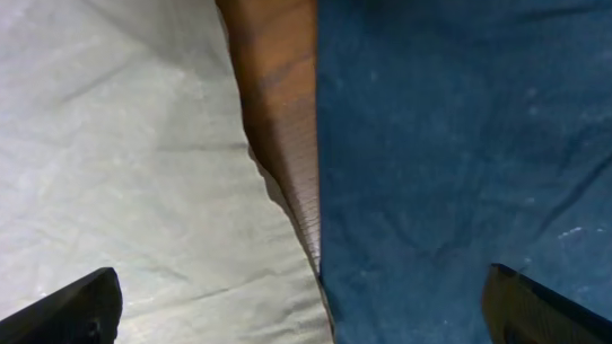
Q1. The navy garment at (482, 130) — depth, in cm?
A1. 19.1 centimetres

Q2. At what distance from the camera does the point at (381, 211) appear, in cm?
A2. 21.4 centimetres

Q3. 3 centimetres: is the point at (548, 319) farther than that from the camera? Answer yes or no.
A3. yes

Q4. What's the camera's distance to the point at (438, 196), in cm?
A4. 20.8 centimetres

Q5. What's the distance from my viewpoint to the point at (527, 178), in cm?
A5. 19.3 centimetres

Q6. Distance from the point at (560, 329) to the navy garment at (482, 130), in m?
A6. 0.139 metres

